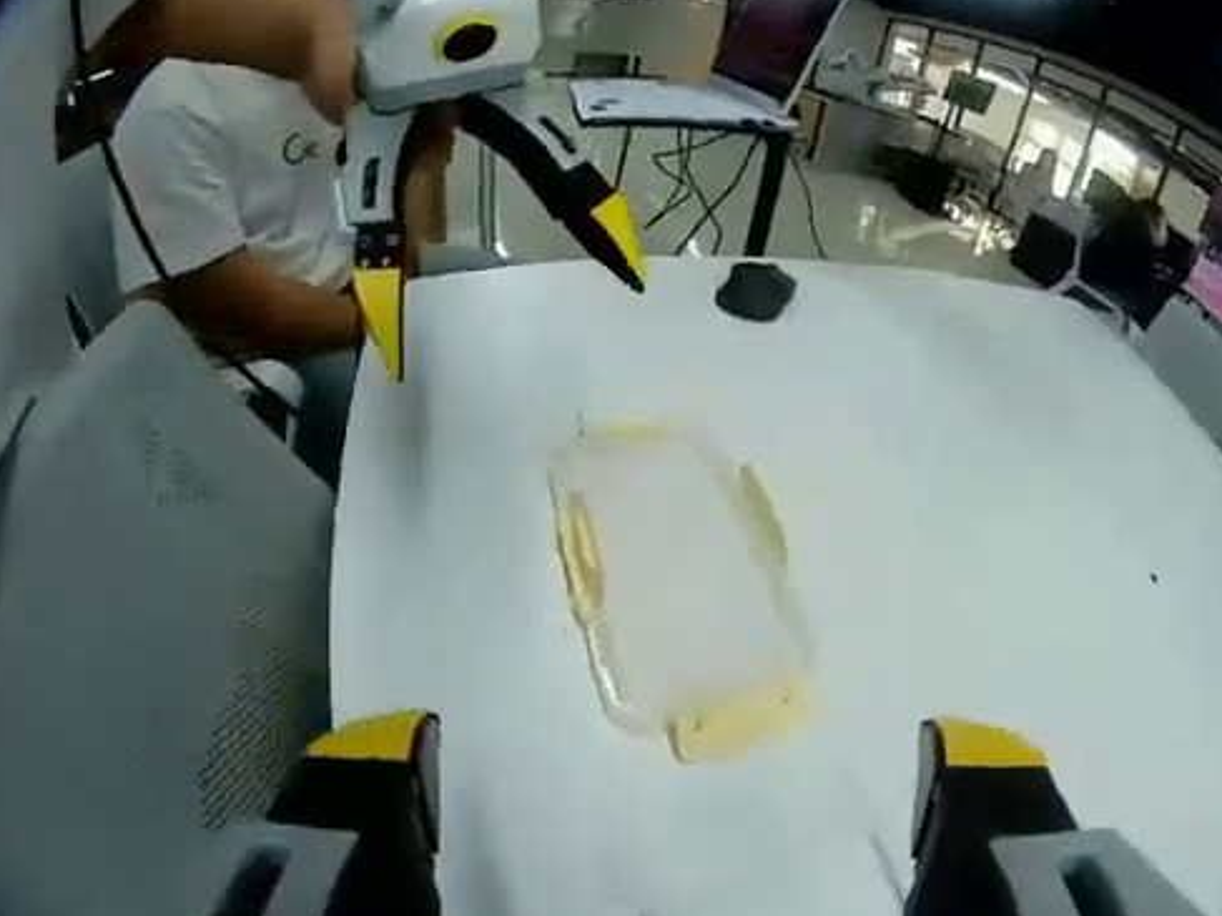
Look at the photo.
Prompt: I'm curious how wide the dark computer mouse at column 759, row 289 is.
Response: 0.055 m

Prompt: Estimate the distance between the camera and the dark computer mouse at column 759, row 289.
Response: 0.457 m

